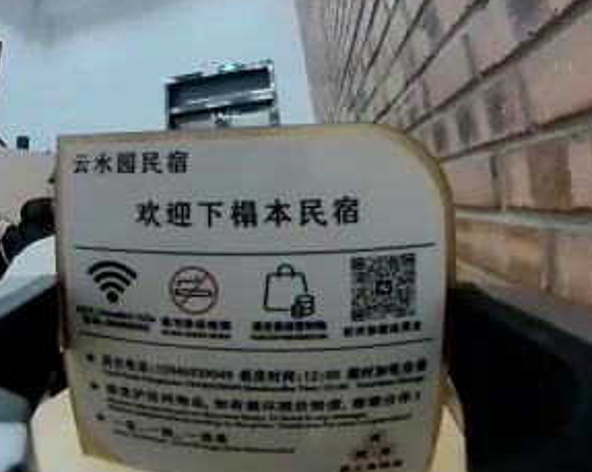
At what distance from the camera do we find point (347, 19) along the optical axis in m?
0.730

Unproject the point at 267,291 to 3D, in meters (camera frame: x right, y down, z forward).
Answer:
(-0.008, 0.016, 0.090)

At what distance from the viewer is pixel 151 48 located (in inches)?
172.68

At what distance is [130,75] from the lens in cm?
450.0

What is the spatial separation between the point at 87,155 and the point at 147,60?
5850 mm

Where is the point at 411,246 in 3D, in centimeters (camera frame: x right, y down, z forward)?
(3.3, 0.4, 9.0)

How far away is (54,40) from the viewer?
4302 millimetres

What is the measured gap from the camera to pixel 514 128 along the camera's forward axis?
0.717 ft

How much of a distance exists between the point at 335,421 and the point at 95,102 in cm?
627.5

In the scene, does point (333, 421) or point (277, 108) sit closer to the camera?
point (333, 421)

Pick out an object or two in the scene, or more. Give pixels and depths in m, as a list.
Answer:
- card stand (252, 306): 0.091 m

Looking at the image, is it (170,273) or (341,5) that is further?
(341,5)

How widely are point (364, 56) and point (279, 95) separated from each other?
4.229 meters

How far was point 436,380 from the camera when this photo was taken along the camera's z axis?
0.314 feet

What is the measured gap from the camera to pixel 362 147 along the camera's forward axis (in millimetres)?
84

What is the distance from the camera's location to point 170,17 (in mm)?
4254

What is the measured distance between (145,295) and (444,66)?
0.364m

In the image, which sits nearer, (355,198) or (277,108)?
(355,198)
